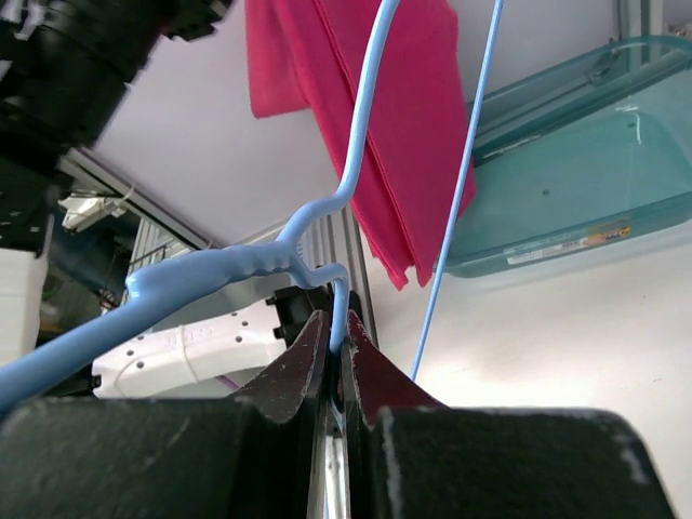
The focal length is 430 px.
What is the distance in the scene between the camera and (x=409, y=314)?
22.20 inches

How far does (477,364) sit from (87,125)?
1.421 feet

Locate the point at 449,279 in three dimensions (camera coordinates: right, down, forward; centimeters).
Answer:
(13.6, 2.2, 55.9)

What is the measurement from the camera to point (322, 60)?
313mm

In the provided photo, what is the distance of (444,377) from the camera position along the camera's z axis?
49.6 centimetres

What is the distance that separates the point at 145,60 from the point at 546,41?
51.1cm

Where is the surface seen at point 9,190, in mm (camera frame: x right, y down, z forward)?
(-201, -43, 251)

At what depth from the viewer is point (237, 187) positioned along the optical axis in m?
0.712

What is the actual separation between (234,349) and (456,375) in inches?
9.98

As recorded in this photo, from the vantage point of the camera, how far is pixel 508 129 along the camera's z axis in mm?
604

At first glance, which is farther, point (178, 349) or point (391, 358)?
point (391, 358)

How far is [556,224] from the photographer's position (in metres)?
0.519

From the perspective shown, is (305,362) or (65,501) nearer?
(65,501)

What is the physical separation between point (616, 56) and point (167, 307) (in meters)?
0.644

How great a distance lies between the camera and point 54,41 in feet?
0.760

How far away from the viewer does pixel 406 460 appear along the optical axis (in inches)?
1.22

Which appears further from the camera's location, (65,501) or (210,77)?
(210,77)
